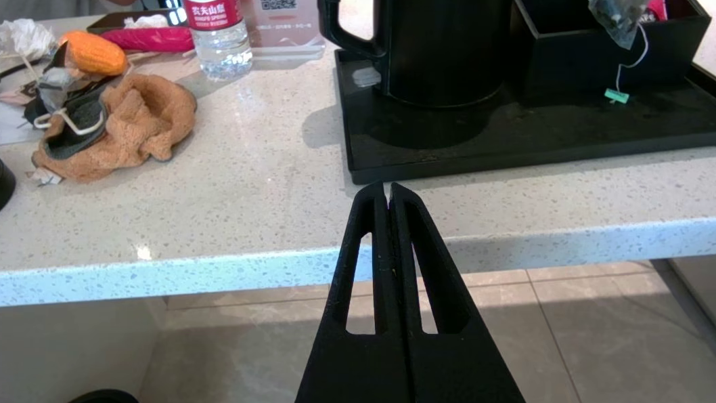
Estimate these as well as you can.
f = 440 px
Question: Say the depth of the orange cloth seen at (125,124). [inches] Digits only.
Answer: 15

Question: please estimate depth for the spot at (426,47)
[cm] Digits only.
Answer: 42

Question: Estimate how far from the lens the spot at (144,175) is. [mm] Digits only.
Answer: 387

